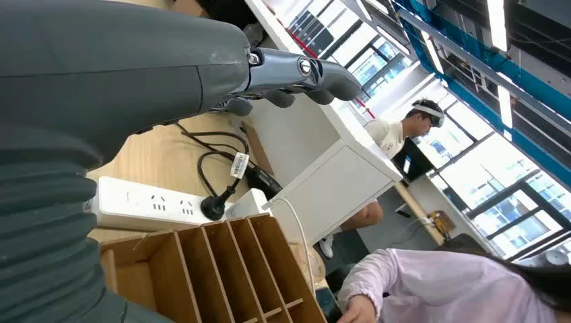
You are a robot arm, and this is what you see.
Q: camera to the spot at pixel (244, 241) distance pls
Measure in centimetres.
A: 31
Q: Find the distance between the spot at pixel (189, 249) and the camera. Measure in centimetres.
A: 29
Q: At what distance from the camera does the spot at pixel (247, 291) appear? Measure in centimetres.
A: 27
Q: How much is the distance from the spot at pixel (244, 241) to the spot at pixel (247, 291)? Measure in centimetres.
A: 6
